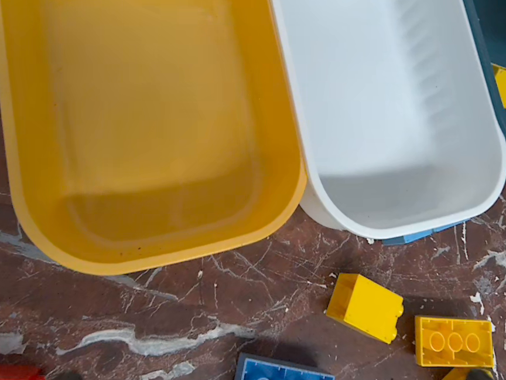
If this photo were flipped vertically, which side would the yellow tub at x=157, y=168 be on, right or left?

left

In a mirror-image copy of this photo, is the small yellow cube at x=450, y=341 to the left or right of the yellow brick at x=364, y=305?

left

